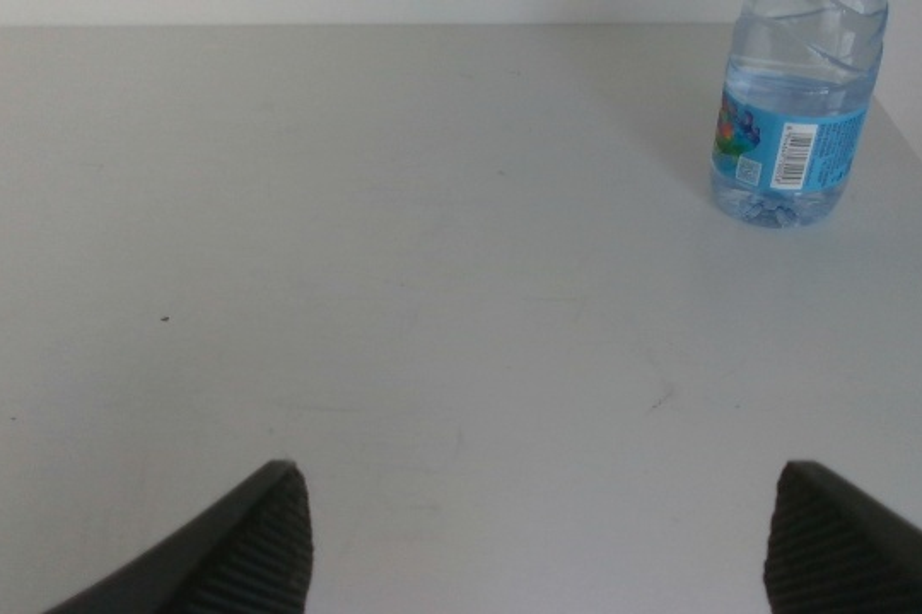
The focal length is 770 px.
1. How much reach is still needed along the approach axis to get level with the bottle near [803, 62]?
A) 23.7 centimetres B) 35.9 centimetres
A
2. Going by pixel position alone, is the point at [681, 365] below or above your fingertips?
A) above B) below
A
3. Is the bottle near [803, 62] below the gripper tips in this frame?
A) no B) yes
A
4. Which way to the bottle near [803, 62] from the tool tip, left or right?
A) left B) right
B
